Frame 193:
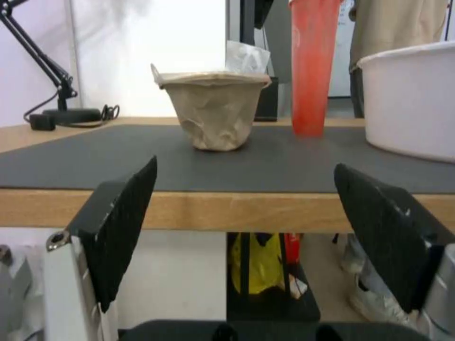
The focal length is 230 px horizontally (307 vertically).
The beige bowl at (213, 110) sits 25.9cm from the camera.
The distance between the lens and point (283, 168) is 23.3cm.
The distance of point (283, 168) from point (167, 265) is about 84.3cm.
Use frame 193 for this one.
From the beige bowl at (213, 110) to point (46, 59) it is 64.2cm.
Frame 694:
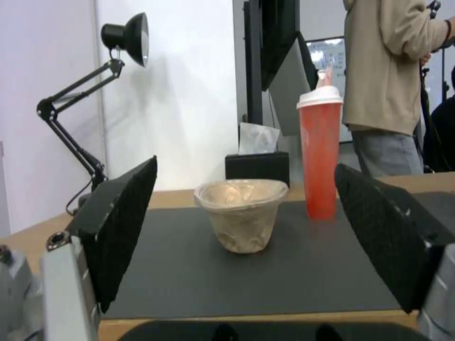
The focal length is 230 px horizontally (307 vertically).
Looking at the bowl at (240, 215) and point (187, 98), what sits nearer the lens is the bowl at (240, 215).
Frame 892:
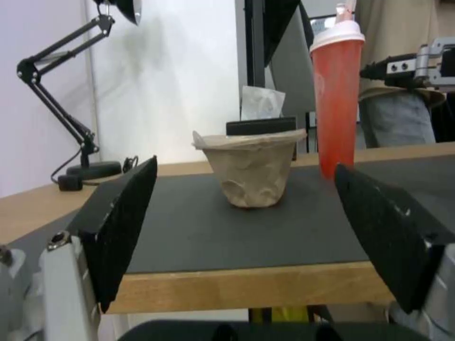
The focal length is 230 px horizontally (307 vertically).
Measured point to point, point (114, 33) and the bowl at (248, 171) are 80.7cm apart.
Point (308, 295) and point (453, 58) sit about 24.9cm from each other.
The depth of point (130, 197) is 9.7cm.
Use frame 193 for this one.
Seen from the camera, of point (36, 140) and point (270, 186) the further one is point (36, 140).
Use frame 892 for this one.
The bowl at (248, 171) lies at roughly 25.8cm from the camera.
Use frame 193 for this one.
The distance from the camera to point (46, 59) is 63.6cm.
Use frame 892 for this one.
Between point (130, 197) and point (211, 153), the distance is 16.3cm.
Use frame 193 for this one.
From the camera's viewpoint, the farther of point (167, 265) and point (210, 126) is point (167, 265).
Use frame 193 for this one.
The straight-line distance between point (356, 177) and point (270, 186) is 8.9cm.
